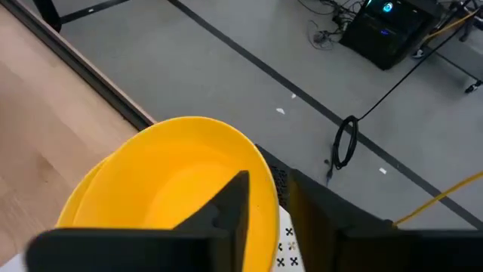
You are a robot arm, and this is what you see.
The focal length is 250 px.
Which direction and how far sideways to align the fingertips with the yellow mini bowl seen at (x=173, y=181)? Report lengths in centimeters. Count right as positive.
-5.9

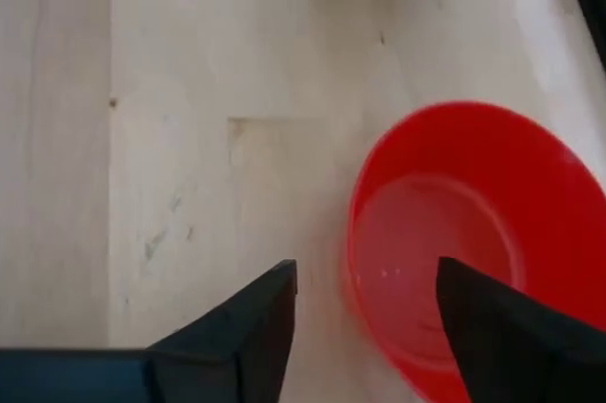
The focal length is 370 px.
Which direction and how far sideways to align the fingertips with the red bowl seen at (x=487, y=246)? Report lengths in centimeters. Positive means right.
6.7

